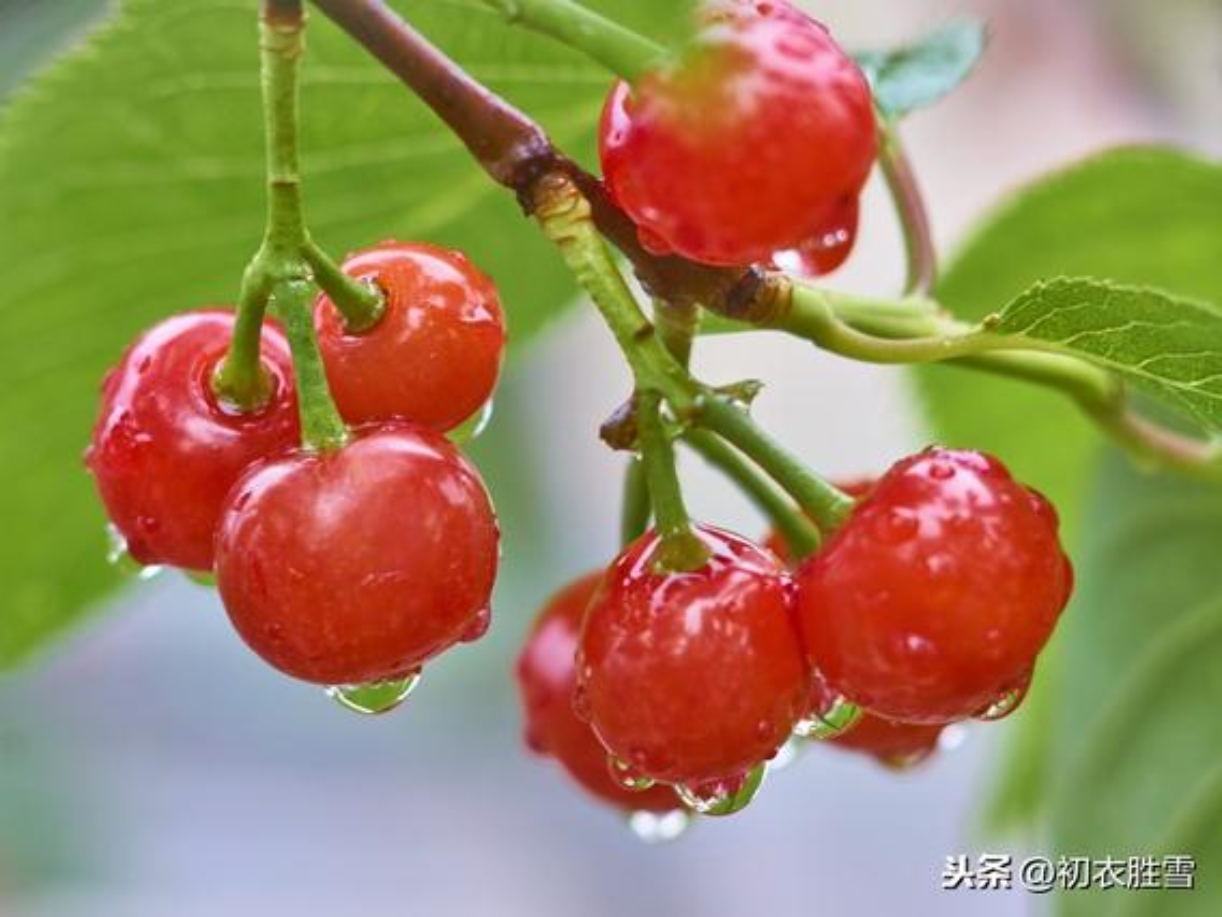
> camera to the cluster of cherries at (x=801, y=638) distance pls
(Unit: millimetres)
177
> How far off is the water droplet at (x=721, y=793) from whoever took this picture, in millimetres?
181
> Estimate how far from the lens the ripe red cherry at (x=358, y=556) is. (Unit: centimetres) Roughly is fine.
17
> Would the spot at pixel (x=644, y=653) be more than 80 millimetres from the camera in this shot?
Yep.
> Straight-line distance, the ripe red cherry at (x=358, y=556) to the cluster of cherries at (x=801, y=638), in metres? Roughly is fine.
0.03
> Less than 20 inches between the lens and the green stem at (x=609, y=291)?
Yep.
